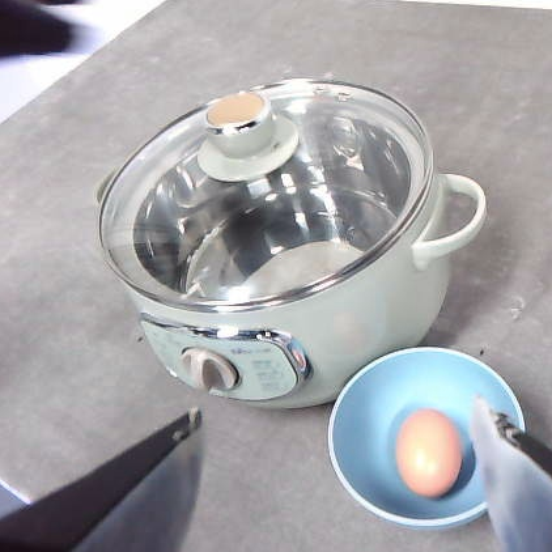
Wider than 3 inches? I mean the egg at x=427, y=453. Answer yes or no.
No

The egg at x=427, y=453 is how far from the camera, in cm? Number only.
36.8

